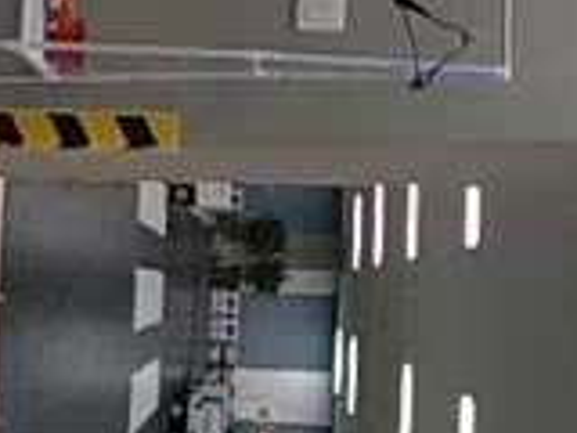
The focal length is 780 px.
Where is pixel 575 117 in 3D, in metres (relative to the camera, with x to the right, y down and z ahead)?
(0.687, -0.243, 2.136)

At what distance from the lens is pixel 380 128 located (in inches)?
83.59

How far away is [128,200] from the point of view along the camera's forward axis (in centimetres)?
600.7

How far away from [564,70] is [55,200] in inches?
100.13

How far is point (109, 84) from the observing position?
2.115 m

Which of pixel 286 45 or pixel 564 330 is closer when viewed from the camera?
pixel 286 45

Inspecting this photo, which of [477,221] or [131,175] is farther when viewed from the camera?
[477,221]

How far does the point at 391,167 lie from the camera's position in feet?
8.282

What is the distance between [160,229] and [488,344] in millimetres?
3442

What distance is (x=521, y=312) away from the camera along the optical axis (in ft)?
17.679

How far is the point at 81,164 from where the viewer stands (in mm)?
2416

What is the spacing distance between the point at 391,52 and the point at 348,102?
172 millimetres

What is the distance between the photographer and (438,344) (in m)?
7.574

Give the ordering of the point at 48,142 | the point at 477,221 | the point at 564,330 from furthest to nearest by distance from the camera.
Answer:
the point at 477,221
the point at 564,330
the point at 48,142

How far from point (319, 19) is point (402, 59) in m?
0.310

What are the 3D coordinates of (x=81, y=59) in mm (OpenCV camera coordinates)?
(-548, -418, 2022)

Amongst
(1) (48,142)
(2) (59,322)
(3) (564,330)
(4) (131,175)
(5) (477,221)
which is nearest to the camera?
(1) (48,142)

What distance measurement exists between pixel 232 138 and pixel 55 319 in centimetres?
221.8

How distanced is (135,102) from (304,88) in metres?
0.453

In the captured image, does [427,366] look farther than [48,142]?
Yes

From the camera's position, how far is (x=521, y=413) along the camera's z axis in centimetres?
528.2

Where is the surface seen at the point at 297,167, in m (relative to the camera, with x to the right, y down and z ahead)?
(0.016, -0.153, 2.540)

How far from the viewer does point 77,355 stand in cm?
445.7
